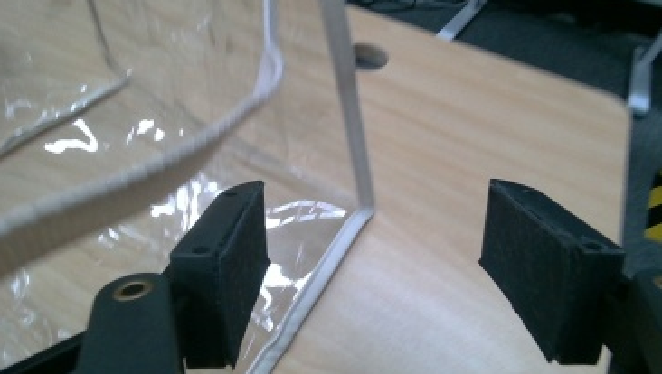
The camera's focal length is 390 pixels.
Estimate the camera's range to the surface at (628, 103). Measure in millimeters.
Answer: 1353
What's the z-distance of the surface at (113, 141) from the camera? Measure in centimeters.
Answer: 29.7
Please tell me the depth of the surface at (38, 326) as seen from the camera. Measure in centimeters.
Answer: 21.2
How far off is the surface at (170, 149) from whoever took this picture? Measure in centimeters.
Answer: 29.4
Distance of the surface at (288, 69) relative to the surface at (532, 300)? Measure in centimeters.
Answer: 32.5
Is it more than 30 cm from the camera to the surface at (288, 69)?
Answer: yes
